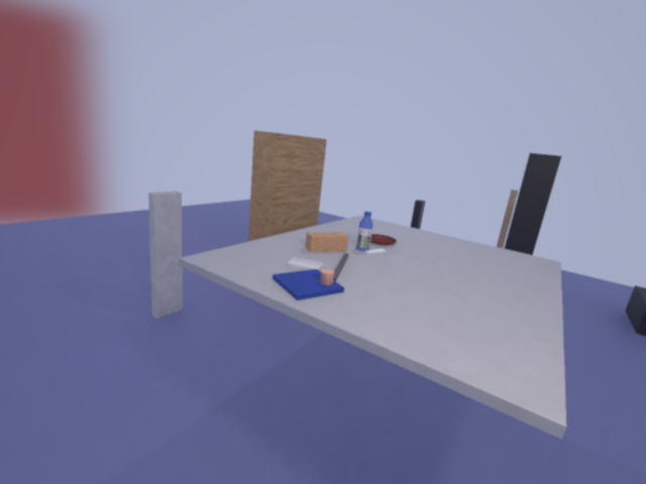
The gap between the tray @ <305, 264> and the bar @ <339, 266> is 5.0 centimeters.
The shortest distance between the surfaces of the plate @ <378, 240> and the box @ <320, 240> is 16.1 centimeters.
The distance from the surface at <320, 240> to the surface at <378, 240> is 36.9 centimeters.
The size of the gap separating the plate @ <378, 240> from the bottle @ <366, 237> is 7.1 centimeters.
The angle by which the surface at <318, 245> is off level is 90°.
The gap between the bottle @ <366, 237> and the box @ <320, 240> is 5.4 centimeters.
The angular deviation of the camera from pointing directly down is 74°.
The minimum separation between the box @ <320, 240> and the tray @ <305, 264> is 12.0 centimeters.
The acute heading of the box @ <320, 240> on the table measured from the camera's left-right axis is 23°.
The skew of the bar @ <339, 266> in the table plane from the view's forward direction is 11°.
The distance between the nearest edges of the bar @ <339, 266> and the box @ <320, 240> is 5.9 centimeters.
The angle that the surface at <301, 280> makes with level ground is 0°.
